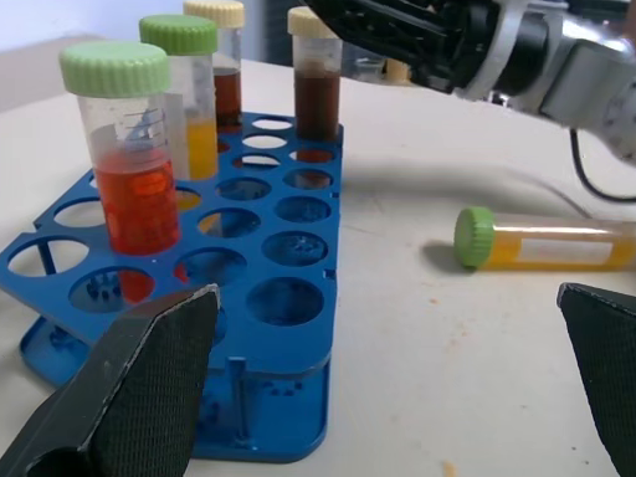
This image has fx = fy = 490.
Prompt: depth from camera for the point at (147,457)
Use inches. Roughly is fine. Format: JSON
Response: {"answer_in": 3}

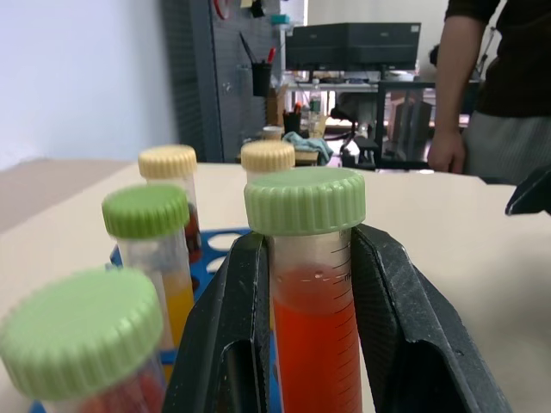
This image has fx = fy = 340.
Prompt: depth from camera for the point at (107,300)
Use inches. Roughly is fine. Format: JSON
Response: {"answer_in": 3}

